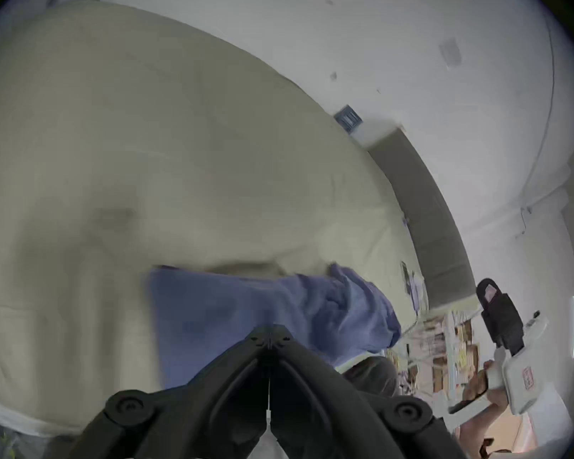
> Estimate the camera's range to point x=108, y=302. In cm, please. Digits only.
11.1
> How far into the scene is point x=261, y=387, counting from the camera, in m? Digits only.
0.072
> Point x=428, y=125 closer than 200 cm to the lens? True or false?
True
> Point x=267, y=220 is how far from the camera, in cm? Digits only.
28.1
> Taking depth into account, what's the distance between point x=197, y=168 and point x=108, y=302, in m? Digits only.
0.183
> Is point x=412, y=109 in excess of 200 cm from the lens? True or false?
False
